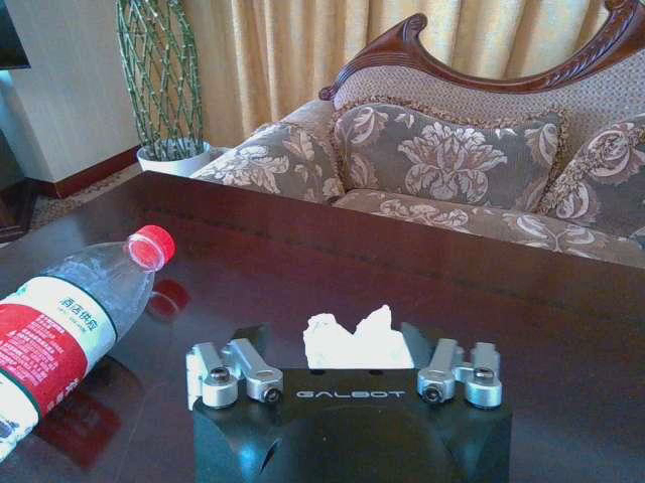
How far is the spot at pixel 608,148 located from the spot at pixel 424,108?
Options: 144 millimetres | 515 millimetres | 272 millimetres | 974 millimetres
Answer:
515 millimetres
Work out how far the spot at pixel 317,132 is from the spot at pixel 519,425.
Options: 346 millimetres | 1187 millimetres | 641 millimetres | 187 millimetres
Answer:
1187 millimetres
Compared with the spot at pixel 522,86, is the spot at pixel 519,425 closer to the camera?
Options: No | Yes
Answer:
Yes
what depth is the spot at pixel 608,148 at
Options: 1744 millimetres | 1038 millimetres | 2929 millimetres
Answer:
1038 millimetres
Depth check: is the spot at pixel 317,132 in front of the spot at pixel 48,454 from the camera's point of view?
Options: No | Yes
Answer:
No
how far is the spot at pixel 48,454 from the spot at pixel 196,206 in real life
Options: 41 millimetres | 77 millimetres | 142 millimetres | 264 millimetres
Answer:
264 millimetres
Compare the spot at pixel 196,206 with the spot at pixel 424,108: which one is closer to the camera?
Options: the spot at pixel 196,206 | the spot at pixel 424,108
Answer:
the spot at pixel 196,206
